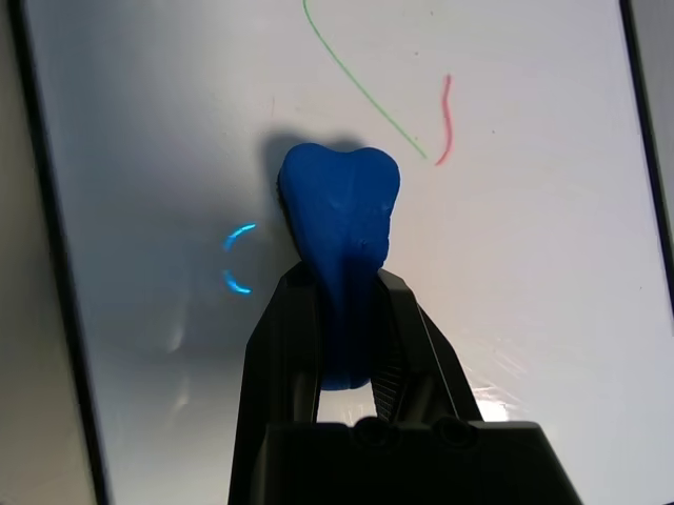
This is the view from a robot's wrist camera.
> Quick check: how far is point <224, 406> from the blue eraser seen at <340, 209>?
0.089 meters
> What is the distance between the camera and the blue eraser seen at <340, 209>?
0.126 meters
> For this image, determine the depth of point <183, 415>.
0.154 meters
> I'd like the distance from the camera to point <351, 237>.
0.124 meters
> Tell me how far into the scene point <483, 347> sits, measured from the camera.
0.182 meters
